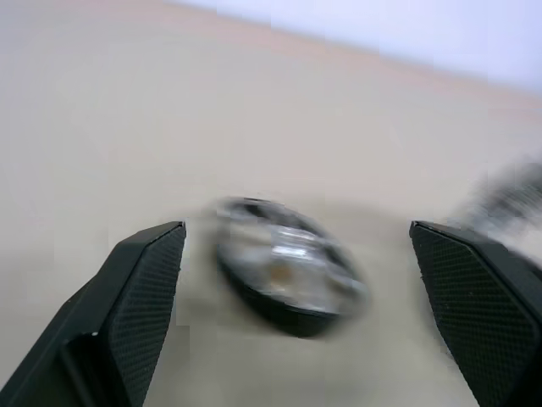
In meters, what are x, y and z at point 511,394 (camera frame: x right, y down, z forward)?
(0.045, 0.035, 0.062)

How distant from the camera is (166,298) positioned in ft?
0.28

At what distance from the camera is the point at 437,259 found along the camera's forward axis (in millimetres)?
87

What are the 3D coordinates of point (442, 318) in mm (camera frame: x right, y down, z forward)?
(44, 29, 85)

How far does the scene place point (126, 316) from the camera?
0.06m

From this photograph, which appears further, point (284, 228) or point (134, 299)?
point (284, 228)

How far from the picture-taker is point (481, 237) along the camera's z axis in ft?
0.26

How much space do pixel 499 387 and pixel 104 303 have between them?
77 millimetres

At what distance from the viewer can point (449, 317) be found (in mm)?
81

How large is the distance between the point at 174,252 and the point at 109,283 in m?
0.03

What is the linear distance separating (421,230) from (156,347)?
0.252 feet

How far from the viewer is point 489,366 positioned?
0.219 feet

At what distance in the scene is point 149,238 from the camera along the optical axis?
0.262 feet

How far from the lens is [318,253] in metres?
0.16
